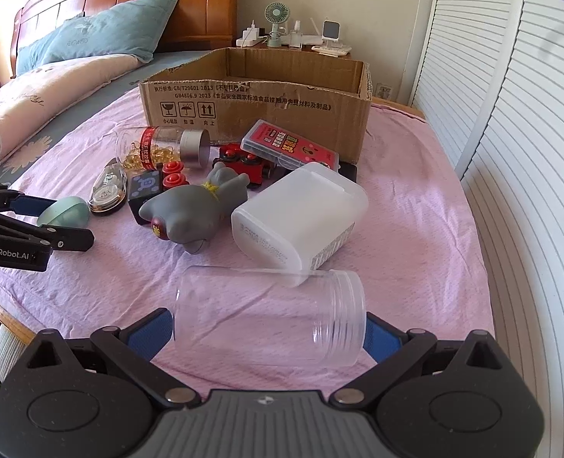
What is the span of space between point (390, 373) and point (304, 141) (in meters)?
0.241

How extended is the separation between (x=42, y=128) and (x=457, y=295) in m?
0.927

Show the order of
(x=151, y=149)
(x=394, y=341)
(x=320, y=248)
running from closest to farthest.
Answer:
(x=394, y=341), (x=320, y=248), (x=151, y=149)

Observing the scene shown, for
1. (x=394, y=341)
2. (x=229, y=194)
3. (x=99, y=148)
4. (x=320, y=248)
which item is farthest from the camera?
(x=99, y=148)

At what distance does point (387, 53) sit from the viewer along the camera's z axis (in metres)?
1.113

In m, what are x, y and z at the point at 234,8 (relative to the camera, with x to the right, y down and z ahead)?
(-0.185, -0.958, 0.949)

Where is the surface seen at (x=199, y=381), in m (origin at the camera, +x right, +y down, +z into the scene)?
(-0.045, 0.084, 0.137)

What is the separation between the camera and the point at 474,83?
1.935 ft

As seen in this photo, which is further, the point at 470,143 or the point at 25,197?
the point at 470,143

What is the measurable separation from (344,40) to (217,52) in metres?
1.002

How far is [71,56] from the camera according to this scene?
81.7cm

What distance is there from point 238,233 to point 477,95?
0.775 m

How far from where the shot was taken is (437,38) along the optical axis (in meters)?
0.842

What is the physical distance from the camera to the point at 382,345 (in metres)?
0.103

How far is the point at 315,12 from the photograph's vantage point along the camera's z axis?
3.406 feet

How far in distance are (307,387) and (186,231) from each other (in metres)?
0.119

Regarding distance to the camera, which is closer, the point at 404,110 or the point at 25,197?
the point at 25,197

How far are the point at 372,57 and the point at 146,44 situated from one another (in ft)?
3.289

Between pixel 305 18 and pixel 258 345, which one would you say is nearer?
pixel 258 345

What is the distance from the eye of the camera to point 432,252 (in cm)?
21.9

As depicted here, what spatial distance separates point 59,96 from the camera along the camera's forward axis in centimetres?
56.5

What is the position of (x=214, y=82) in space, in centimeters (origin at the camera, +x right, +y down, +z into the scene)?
(-6.5, -14.8, 25.5)

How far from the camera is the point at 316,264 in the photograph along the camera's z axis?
0.589 ft
